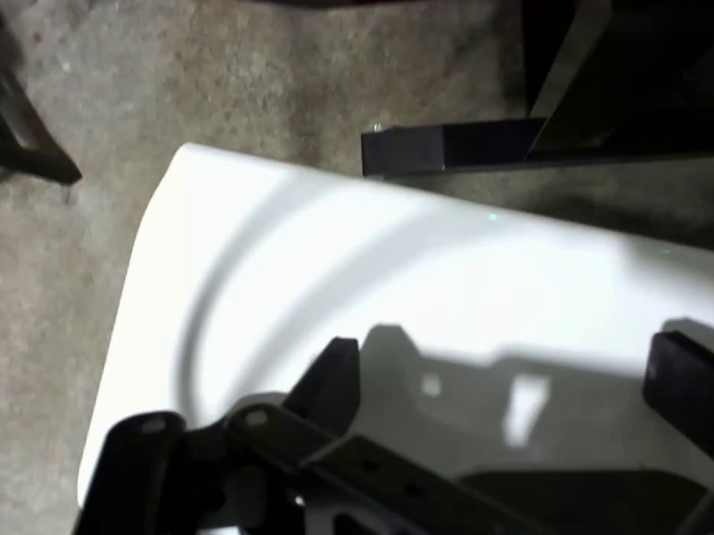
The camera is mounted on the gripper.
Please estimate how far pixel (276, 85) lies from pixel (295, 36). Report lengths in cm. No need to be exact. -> approx. 10 centimetres
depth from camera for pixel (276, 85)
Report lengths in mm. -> approx. 1090 millimetres
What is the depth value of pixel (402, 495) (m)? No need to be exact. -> approx. 0.08 metres
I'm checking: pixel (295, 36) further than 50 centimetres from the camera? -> yes
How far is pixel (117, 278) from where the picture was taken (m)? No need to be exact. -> approx. 1.15 metres
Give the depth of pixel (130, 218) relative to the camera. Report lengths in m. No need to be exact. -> approx. 1.15 metres
